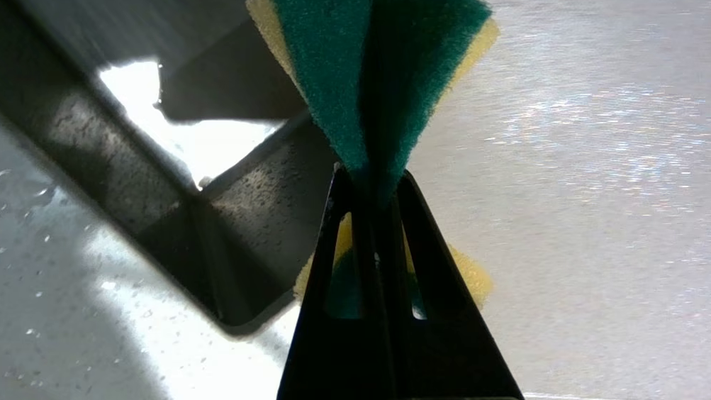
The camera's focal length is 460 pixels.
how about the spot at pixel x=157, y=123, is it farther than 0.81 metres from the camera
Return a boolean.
false
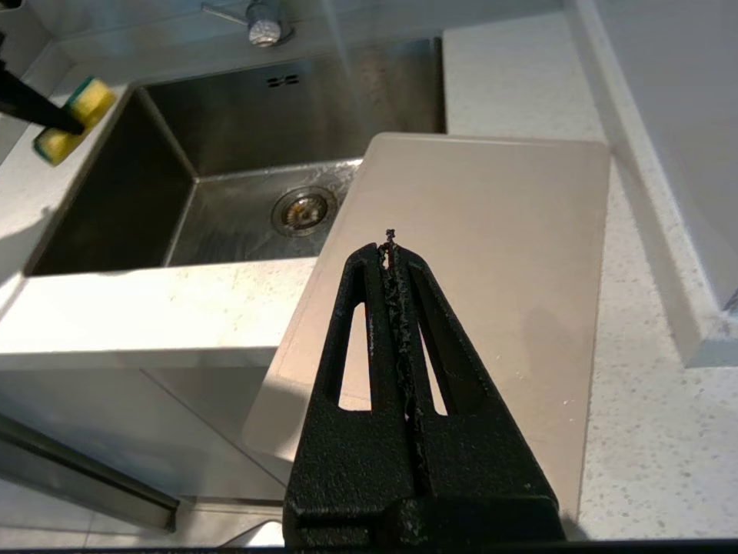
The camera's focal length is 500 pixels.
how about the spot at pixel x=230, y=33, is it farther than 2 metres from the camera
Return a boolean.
false
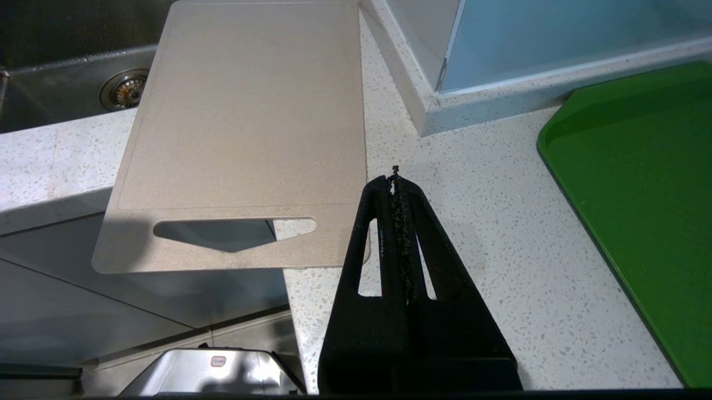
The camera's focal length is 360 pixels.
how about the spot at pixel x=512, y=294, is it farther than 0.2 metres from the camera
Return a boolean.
true
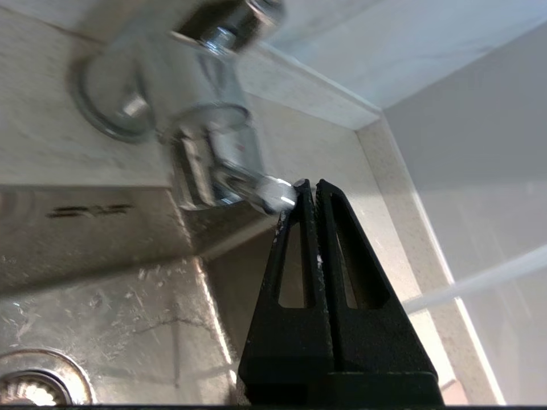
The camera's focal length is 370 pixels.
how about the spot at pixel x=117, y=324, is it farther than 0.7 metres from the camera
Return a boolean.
false
